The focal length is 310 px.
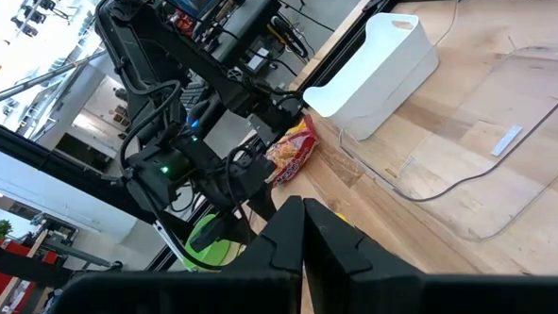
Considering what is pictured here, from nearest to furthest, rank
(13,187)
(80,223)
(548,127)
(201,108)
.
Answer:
(548,127), (201,108), (13,187), (80,223)

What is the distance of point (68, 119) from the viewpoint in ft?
13.432

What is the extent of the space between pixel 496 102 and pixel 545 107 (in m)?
0.051

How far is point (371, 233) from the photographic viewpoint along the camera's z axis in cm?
39.5

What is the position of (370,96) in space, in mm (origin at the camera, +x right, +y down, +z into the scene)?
(136, -90, 458)

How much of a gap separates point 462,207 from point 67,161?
0.698m

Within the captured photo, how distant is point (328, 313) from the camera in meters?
0.073

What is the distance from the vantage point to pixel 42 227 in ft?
12.001

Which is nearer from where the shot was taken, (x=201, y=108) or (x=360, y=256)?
(x=360, y=256)

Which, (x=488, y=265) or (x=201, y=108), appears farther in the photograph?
(x=201, y=108)

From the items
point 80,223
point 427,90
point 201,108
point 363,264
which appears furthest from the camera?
point 80,223

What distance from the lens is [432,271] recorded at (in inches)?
12.38

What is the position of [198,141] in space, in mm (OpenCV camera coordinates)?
(-115, -22, 439)

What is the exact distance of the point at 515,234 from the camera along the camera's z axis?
0.917ft

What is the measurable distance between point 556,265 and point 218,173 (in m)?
0.364

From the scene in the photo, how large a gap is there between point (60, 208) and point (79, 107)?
138.9 centimetres

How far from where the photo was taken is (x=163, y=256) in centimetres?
81.3

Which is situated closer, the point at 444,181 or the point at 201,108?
the point at 444,181

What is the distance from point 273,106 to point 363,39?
252 mm

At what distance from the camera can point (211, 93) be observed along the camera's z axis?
1223mm

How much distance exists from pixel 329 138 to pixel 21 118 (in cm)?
461.9

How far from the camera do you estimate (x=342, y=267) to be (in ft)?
0.201

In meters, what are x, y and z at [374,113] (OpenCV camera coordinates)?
(0.148, -0.067, 0.477)
